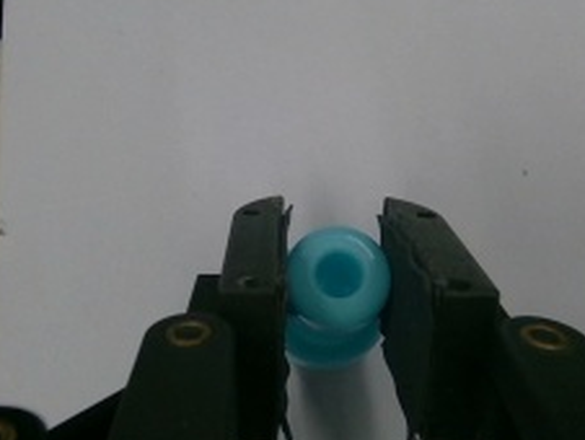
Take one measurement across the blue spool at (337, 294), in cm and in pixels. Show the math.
True size: about 2.3 cm
Opposite edges: (335, 367), (340, 230)
Size in pixels = sqrt((340 - 335)^2 + (367 - 230)^2) = 137 px
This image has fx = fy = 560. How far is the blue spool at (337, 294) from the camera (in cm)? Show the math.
Depth = focal length * true size / size in pixels = 560 * 2.3 / 137 = 9.4 cm
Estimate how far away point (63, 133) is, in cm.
14.9
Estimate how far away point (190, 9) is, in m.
0.160
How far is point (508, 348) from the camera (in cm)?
6.5
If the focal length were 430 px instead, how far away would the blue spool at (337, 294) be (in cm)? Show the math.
Depth = focal length * true size / size in pixels = 430 * 2.3 / 137 = 7.2 cm
